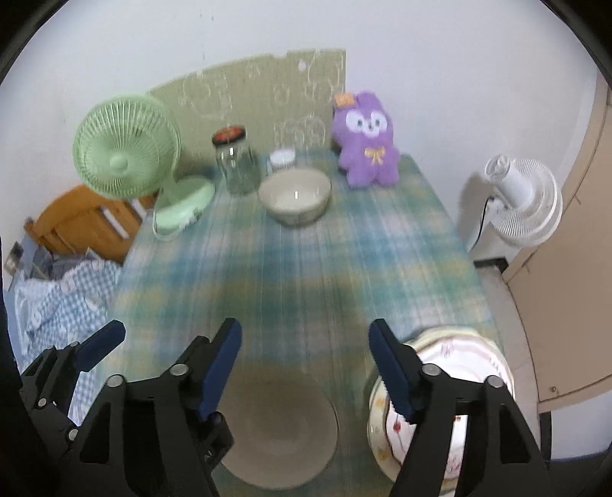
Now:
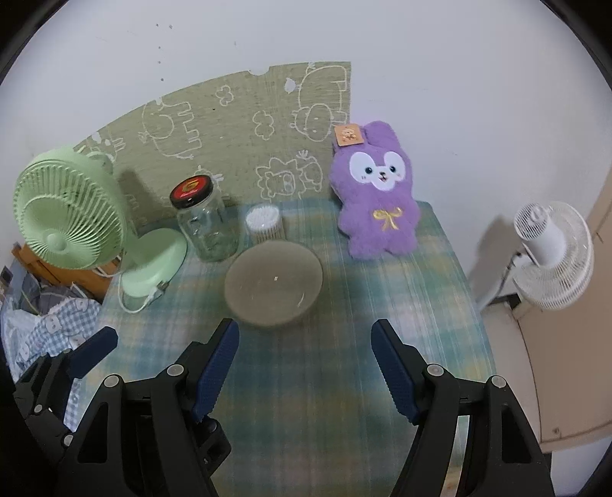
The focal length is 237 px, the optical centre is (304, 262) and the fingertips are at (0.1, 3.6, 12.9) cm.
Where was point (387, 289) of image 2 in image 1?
[378, 206]
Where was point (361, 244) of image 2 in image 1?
[356, 175]
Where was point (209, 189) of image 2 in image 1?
[243, 133]
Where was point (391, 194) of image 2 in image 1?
[377, 140]
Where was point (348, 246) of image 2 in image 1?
[346, 178]
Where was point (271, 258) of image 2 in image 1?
[292, 176]
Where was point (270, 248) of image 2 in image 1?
[290, 172]
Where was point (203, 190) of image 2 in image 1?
[239, 134]
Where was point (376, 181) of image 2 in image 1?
[366, 130]
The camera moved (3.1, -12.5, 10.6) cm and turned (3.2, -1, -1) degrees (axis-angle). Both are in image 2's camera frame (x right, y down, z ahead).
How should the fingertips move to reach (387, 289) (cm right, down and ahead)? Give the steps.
Same point in image 1: (378, 206)
Lens distortion: too large to triangulate
Estimated depth ≈ 33.3 cm
Right of the camera ≈ 12.3 cm
Down from the camera ≈ 4.1 cm
Offset = (right, down, depth) - fingertips = (12.3, 4.1, 33.3) - (0.1, 3.6, 12.9) = (12.2, 0.5, 20.4) cm
Between the fingers? no
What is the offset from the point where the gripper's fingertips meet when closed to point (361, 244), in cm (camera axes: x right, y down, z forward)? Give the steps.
Same point in image 1: (356, 175)
Lens distortion: too large to triangulate
Estimated depth ≈ 35.0 cm
Right of the camera ≈ 8.7 cm
Down from the camera ≈ -2.7 cm
Offset = (right, down, depth) - fingertips = (8.7, -2.7, 35.0) - (0.1, 3.6, 12.9) = (8.6, -6.3, 22.1) cm
Between the fingers? no
